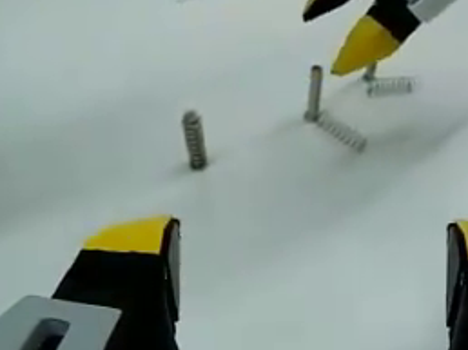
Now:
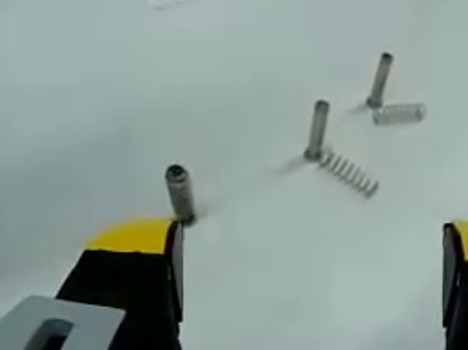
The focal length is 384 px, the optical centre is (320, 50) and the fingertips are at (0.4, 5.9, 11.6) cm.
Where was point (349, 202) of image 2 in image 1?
[343, 159]
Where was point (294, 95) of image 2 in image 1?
[298, 68]
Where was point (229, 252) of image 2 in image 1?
[233, 201]
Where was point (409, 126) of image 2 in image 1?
[400, 97]
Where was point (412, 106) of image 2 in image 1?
[403, 79]
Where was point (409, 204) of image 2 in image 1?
[396, 161]
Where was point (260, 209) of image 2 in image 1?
[262, 159]
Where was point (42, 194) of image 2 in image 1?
[69, 152]
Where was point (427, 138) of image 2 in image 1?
[417, 107]
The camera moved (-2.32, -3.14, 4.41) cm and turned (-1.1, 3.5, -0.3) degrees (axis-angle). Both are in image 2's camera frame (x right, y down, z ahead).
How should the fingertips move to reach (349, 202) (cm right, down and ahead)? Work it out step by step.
Match in image 1: (343, 159)
Lens distortion: too large to triangulate
Depth ≈ 27.9 cm
Right of the camera ≈ 2.2 cm
Down from the camera ≈ 11.8 cm
Offset = (right, down, depth) − fingertips = (2.2, 11.8, 27.9) − (0.4, 5.9, 11.6) = (1.8, 5.9, 16.3) cm
Between the fingers? no
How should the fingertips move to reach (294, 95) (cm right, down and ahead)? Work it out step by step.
Match in image 1: (298, 68)
Lens distortion: small
With the camera's turn undone = (298, 68) rotated by (1.1, -3.5, 0.3) degrees = (274, 61)
Disparity in y = 61 − 95 = -34 px
Pixels from centre = 61 − 50 = 11 px
Depth = (focal length × move down − pixels from centre × move ahead) ÷ disparity = (384 × (-3.14) − 11 × 4.41) ÷ (-34) = (-1205.76 − 48.51) ÷ (-34) = -1254.27 ÷ (-34) = 36.9 cm
Right of the camera = (x − centre x) × depth ÷ focal length = (294 − 320) × 36.9 ÷ 384 = -2.5 cm
Down from the camera = (y − centre y) × depth ÷ focal length = (95 − 50) × 36.9 ÷ 384 = 4.3 cm
Offset = (right, down, depth) − fingertips = (-2.5, 4.3, 36.9) − (0.4, 5.9, 11.6) = (-2.9, -1.6, 25.3) cm
Between the fingers? no
